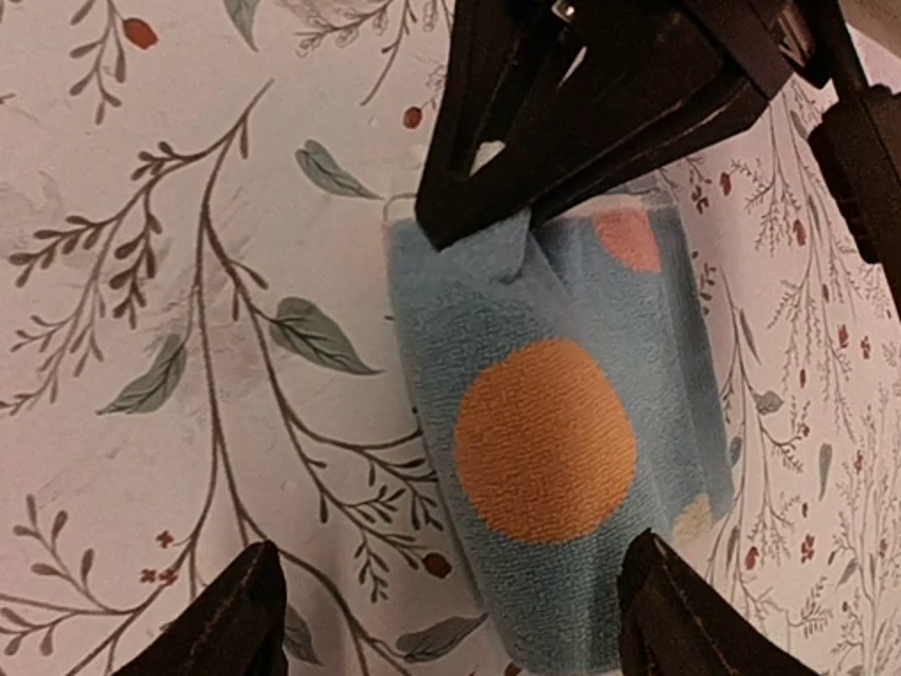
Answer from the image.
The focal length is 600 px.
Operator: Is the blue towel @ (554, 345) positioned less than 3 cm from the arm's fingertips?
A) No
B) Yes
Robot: A
